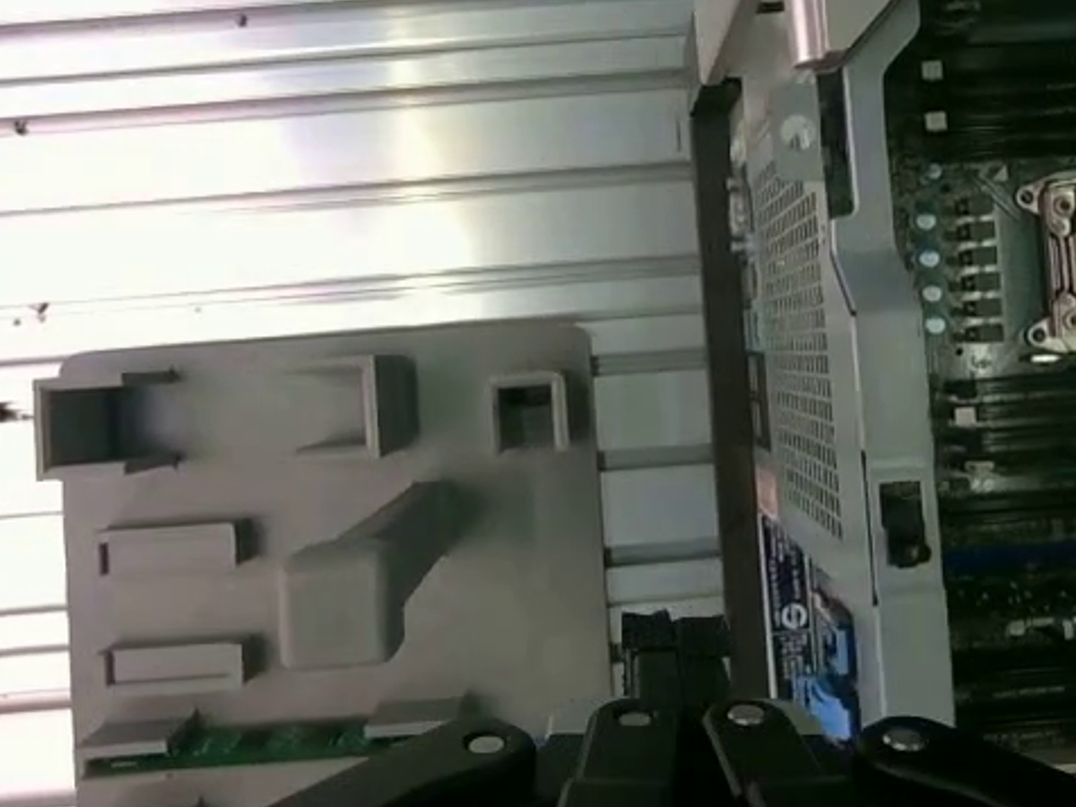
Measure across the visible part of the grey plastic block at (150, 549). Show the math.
Actual size ≈ 5.6 cm
Opposite edges: (99, 551), (237, 547)
Size in pixels = √((237 − 99)² + (551 − 547)²) = 138 px
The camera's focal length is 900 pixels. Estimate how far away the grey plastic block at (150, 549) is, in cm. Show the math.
Distance from the camera = focal length × actual size ÷ size in pixels = 900 × 5.6 ÷ 138 = 36.5 cm
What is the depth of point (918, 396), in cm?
20.7
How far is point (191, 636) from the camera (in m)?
0.358
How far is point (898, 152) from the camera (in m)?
0.361
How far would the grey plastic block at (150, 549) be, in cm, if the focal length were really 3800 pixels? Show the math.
Distance from the camera = focal length × actual size ÷ size in pixels = 3800 × 5.6 ÷ 138 = 154.2 cm
